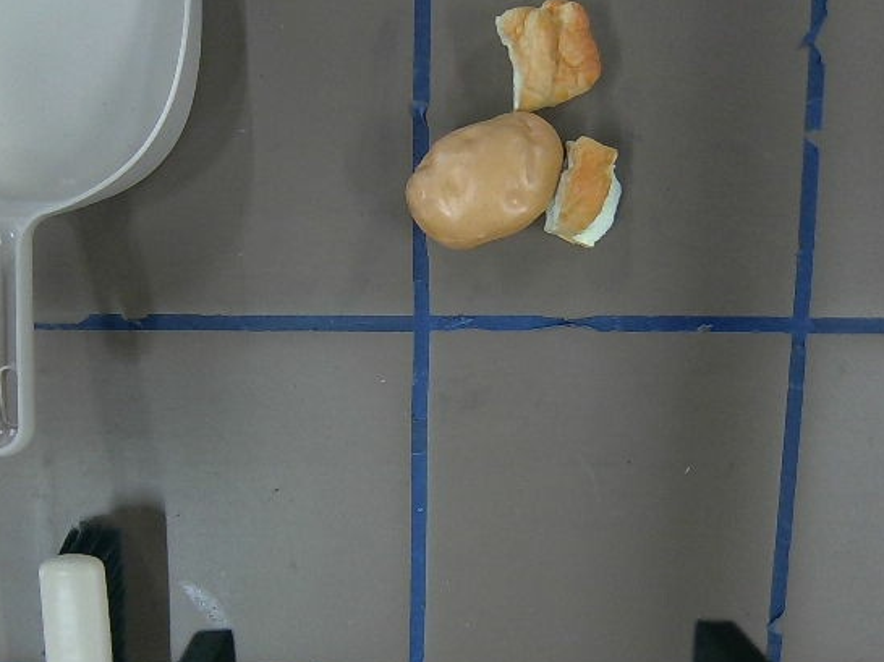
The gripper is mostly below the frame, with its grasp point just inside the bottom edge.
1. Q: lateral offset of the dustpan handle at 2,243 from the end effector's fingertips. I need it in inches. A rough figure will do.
9 inches to the left
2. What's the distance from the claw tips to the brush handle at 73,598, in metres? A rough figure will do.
0.36 metres
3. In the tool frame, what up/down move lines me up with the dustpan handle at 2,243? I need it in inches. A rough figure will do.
4 inches up
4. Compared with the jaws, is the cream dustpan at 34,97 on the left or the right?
left
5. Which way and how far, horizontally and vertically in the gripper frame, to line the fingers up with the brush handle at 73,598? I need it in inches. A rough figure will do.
8 inches to the left; 4 inches down
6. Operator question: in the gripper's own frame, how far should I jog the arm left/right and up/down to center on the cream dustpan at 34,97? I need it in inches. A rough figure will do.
9 inches to the left; 8 inches up
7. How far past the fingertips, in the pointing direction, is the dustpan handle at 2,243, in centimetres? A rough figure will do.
26 centimetres
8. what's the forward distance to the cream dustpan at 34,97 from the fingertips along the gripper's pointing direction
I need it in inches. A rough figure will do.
13 inches
